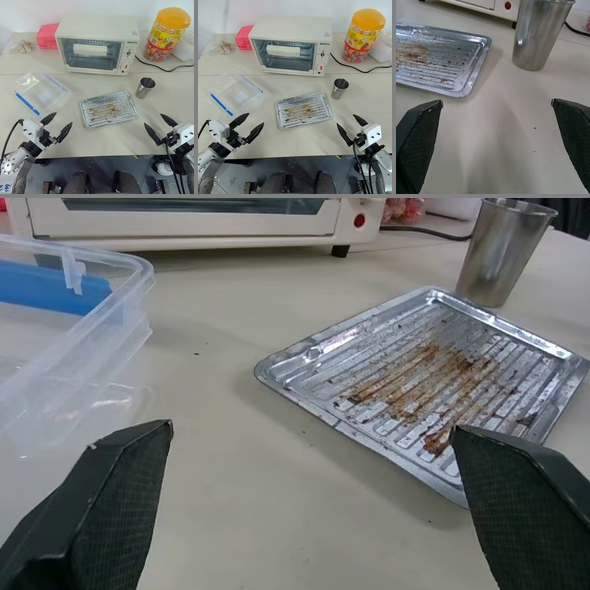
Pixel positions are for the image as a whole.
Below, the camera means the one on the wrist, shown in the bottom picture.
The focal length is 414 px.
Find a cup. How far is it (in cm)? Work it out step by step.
Location: (498, 251)
Opposite edges: (470, 243), (528, 261)
Apparent span = sqrt((528 - 470)**2 + (261 - 243)**2) = 61 px
Physical span ~ 5.3 cm
Depth = focal length * physical span / apparent span = 414 * 5.3 / 61 = 36.0 cm
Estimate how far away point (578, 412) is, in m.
0.25
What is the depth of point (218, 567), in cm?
14.8
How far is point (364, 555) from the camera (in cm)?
15.9
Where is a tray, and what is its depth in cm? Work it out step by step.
Location: (424, 378)
Opposite edges: (343, 321), (541, 443)
Apparent span = sqrt((541 - 343)**2 + (443 - 321)**2) = 233 px
Physical span ~ 15.2 cm
Depth = focal length * physical span / apparent span = 414 * 15.2 / 233 = 27.0 cm
